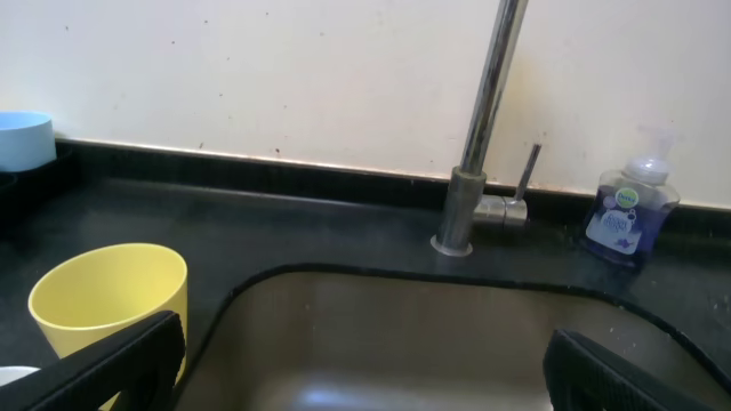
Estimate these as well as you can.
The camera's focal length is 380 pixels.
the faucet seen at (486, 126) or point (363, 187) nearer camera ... The faucet seen at (486, 126)
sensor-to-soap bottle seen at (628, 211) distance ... 45.3 centimetres
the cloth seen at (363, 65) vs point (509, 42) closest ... Cloth not found
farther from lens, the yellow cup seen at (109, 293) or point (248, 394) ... Point (248, 394)
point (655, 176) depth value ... 44.9 centimetres
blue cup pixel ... (24, 136)
